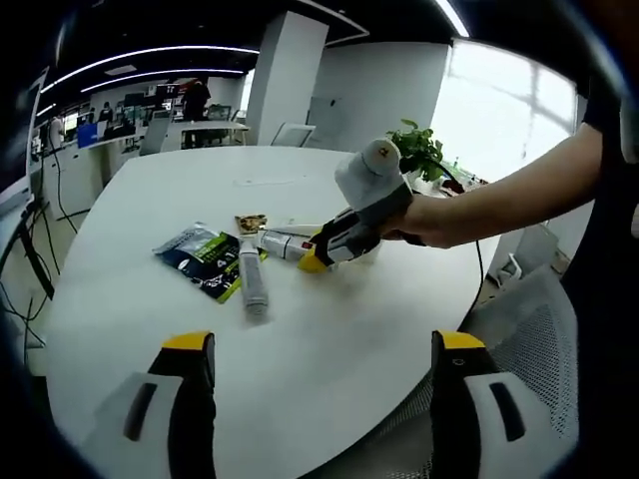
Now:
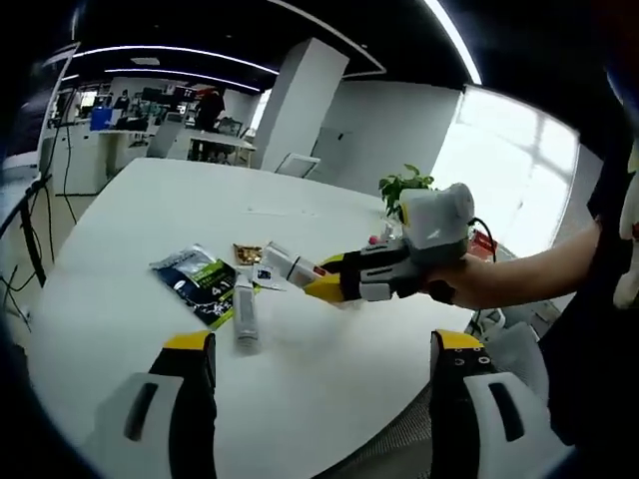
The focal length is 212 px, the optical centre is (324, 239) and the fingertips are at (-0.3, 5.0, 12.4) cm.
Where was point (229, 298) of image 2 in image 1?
[235, 268]
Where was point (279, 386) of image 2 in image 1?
[293, 353]
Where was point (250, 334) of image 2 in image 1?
[258, 301]
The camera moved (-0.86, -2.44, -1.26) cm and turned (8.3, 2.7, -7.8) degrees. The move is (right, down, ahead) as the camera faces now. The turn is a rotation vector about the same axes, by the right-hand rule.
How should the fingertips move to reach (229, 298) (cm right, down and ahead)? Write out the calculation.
Same point in image 1: (235, 268)
Lens distortion: too large to triangulate
Depth ≈ 28.1 cm
Right of the camera ≈ -14.0 cm
Down from the camera ≈ 8.8 cm
Offset = (right, down, depth) - fingertips = (-14.0, 8.8, 28.1) - (-0.3, 5.0, 12.4) = (-13.7, 3.8, 15.7) cm
Between the fingers? no
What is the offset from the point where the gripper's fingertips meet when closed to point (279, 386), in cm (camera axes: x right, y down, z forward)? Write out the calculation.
Same point in image 1: (293, 353)
Lens distortion: too large to triangulate
Depth ≈ 19.4 cm
Right of the camera ≈ -5.2 cm
Down from the camera ≈ 16.8 cm
Offset = (right, down, depth) - fingertips = (-5.2, 16.8, 19.4) - (-0.3, 5.0, 12.4) = (-4.9, 11.8, 7.0) cm
Between the fingers? no
